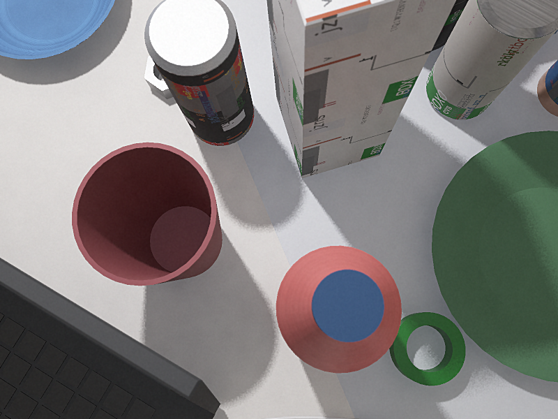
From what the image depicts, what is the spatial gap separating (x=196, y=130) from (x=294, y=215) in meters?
0.099

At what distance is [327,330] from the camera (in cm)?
22.2

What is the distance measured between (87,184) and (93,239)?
3.4 centimetres

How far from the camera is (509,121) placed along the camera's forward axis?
16.83 inches

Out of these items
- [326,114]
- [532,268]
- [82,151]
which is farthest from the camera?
[82,151]

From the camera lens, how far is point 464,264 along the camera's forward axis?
15.60 inches

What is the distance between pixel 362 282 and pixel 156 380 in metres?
0.091

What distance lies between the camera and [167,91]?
0.427 metres

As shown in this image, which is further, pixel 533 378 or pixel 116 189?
pixel 533 378

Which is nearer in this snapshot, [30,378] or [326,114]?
[326,114]

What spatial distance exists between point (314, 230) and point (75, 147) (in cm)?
20.3

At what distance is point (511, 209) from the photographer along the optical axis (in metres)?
0.409

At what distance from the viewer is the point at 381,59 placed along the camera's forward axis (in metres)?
0.251

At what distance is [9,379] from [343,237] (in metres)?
0.266

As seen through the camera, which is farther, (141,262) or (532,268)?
(532,268)

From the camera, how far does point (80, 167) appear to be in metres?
0.431

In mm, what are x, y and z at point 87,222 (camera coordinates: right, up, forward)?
(-113, -8, 318)

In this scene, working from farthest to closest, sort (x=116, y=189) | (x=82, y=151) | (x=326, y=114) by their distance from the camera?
(x=82, y=151), (x=116, y=189), (x=326, y=114)

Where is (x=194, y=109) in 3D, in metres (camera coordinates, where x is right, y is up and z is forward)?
(-0.056, 0.066, 0.355)

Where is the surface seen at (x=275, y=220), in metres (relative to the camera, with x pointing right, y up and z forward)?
(-0.002, -0.008, 0.418)

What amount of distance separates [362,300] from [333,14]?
0.114m

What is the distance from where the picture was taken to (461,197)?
1.313 ft

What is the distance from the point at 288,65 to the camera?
0.959 ft
